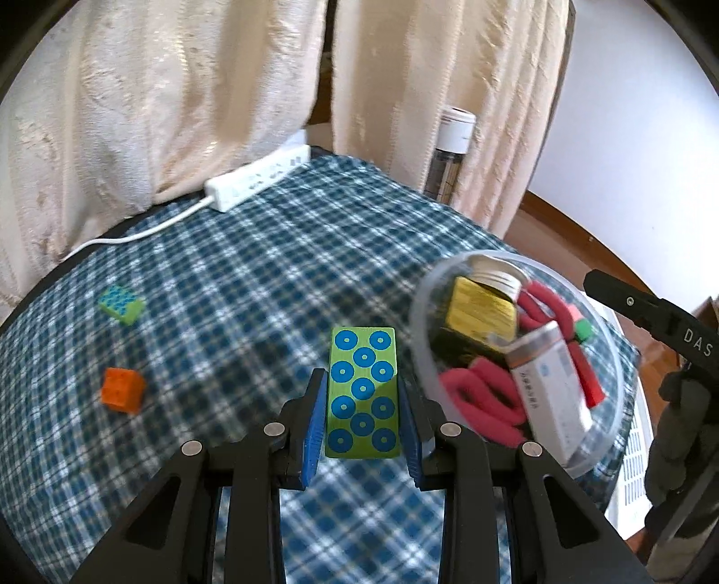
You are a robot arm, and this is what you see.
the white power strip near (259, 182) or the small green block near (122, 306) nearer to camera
small green block
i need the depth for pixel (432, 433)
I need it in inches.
3.0
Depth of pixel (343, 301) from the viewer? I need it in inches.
9.5
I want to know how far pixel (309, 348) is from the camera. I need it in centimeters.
20.9
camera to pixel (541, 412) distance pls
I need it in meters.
0.148
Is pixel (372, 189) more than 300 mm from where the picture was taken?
Yes.
